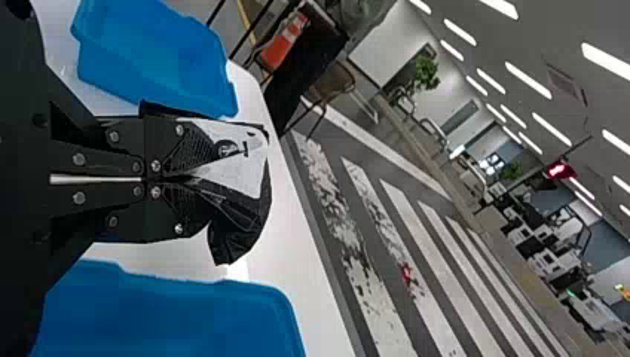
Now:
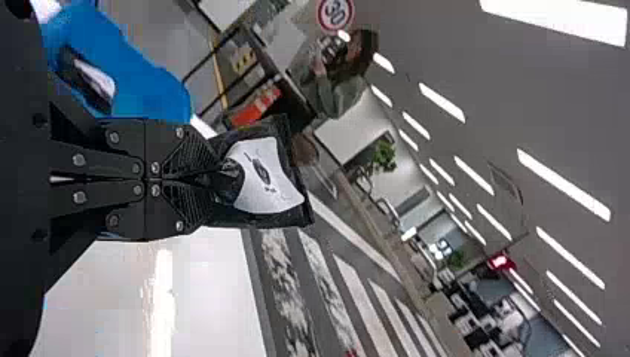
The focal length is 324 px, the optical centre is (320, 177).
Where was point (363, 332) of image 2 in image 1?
[413, 247]
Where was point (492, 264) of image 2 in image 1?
[548, 173]
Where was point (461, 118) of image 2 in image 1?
[513, 14]
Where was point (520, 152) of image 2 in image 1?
[587, 47]
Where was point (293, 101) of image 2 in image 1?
[321, 26]
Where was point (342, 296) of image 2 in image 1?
[391, 217]
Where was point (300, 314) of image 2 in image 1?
[353, 235]
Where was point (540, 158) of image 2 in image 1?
[612, 51]
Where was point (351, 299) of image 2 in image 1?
[400, 219]
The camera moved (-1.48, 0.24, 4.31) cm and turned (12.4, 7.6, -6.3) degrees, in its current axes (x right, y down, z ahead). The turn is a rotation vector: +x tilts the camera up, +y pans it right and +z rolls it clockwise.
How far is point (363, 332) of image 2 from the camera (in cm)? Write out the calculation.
In image 1: (413, 247)
Lens distortion: small
Corrected for the turn = (413, 247) rotated by (-12.4, -7.6, 6.3) degrees = (361, 330)
Disparity in x = 361 - 363 = -2 px, too small to triangulate
Depth ~ 295.8 cm
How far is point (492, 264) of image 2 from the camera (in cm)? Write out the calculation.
In image 1: (548, 173)
Lens distortion: small
Corrected for the turn = (548, 173) rotated by (-12.4, -7.6, 6.3) degrees = (490, 263)
Disparity in x = 490 - 492 = -2 px, too small to triangulate
Depth ~ 599.8 cm
